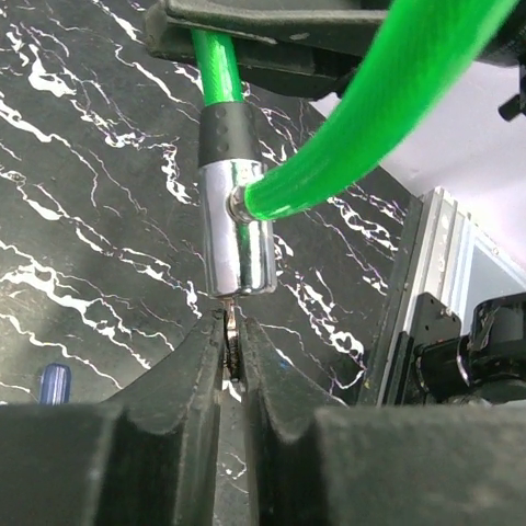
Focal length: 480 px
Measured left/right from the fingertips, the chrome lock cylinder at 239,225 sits 0.3 centimetres to the right.
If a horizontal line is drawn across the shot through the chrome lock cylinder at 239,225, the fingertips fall below it.
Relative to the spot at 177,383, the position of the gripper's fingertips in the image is higher.
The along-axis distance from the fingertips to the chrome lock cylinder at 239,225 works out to 1.5 centimetres.
